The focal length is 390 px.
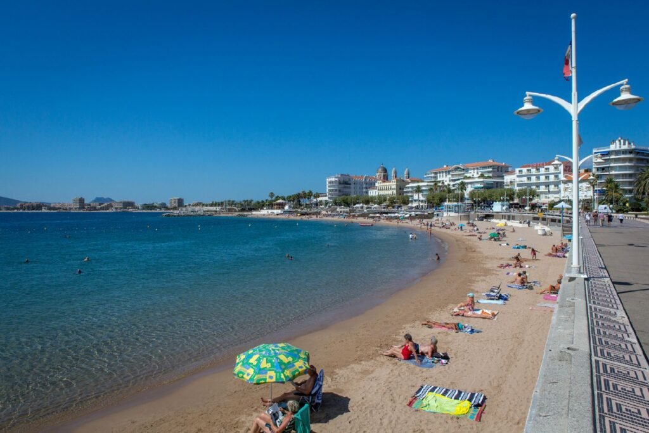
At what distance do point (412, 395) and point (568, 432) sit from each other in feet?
15.8

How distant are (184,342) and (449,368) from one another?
333 inches

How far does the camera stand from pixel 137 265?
3219 centimetres

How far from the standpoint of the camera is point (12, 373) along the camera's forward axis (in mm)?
10492

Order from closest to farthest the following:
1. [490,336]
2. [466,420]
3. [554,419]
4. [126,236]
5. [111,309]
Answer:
[554,419], [466,420], [490,336], [111,309], [126,236]

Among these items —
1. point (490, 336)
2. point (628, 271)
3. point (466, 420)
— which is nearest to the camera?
point (466, 420)

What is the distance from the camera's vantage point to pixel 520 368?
8828mm

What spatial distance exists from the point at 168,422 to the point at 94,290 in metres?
17.2

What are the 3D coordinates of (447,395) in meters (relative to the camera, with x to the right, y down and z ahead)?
(2.39, 3.49, 7.56)

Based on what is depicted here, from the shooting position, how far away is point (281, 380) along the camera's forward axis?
22.8 feet

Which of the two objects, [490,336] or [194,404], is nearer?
[194,404]

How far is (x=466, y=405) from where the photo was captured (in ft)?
23.3

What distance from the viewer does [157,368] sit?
10.8 metres

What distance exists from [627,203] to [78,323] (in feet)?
269

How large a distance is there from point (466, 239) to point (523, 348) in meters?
37.9

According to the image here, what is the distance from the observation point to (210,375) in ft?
33.5

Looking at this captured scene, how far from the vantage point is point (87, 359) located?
11.4 metres

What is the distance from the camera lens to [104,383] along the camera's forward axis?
32.5 feet

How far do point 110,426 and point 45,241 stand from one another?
204 feet

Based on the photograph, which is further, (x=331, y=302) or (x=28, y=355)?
(x=331, y=302)

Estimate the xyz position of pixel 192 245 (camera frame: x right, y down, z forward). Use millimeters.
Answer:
(-17263, 3726, 50719)

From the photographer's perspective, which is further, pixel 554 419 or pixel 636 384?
pixel 636 384

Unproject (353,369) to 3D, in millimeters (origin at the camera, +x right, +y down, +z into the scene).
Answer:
(735, 3827, 9688)
